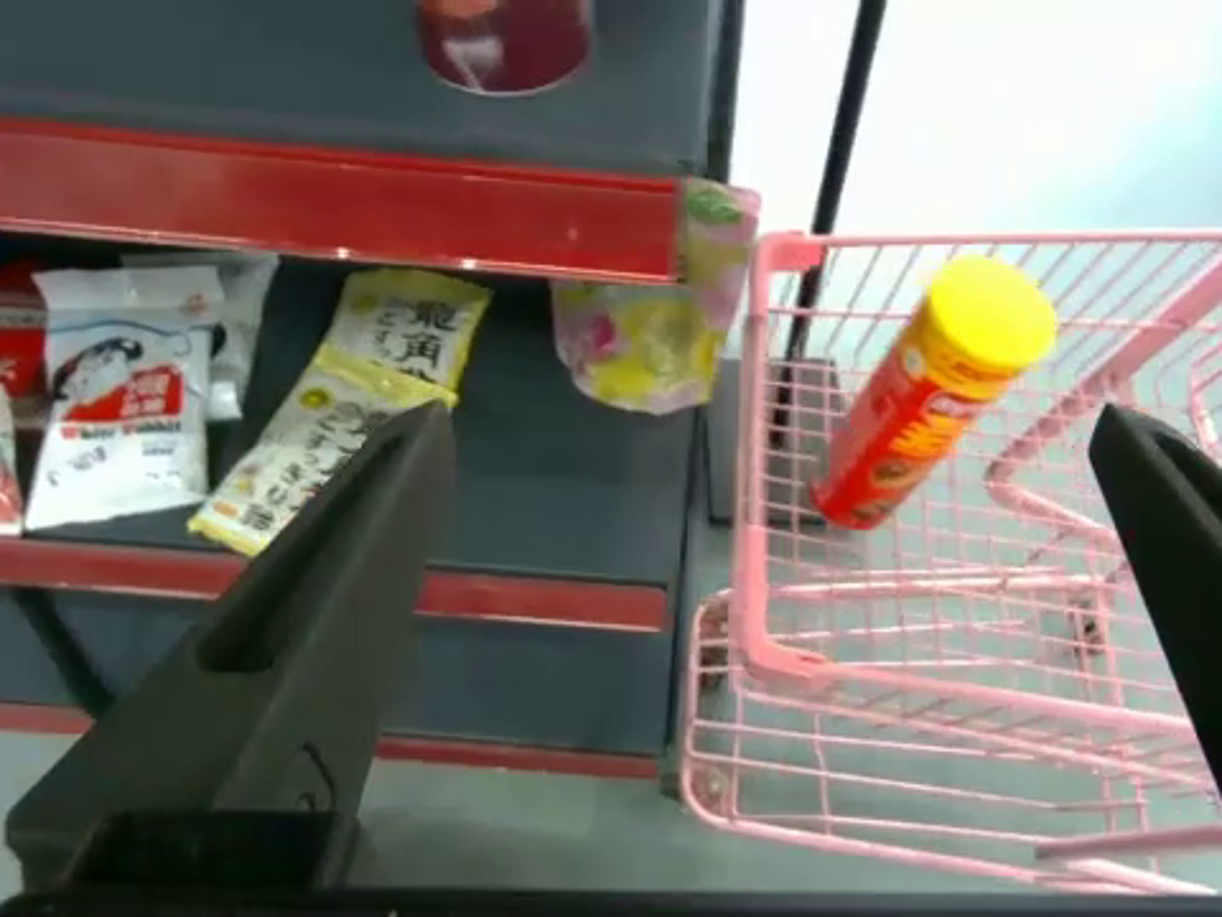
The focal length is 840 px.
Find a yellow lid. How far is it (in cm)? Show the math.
Position in the image: (994, 317)
Edge pixels: (940, 270), (1045, 355)
Size in the image = sqrt((1045 - 940)**2 + (355 - 270)**2) = 135 px
Physical size ~ 6.9 cm
Distance = focal length * physical size / size in the image = 840 * 6.9 / 135 = 42.9 cm
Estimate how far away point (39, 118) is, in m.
0.294
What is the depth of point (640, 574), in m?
0.664
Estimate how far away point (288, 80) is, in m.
0.306
